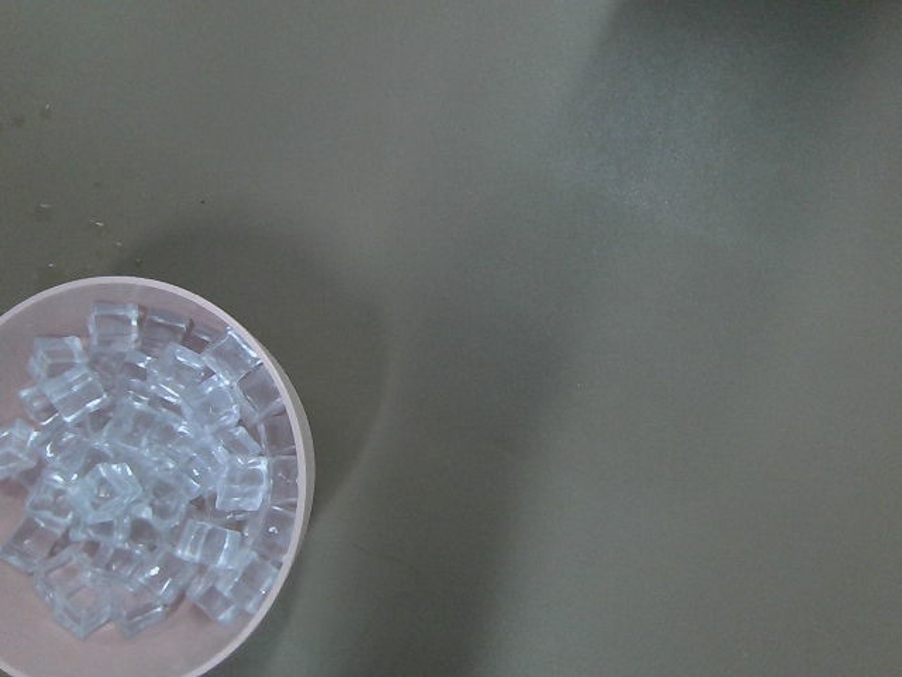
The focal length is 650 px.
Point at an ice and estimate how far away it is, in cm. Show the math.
Position in the image: (227, 356)
Endpoints: (216, 340), (244, 374)
Span in the image = √((244 - 216)² + (374 - 340)²) = 44 px
Real span ≈ 2.2 cm
Depth = focal length · real span / span in the image = 650 · 2.2 / 44 = 32.5 cm
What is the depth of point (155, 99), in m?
0.429
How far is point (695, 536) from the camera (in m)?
0.368
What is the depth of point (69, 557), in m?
0.350
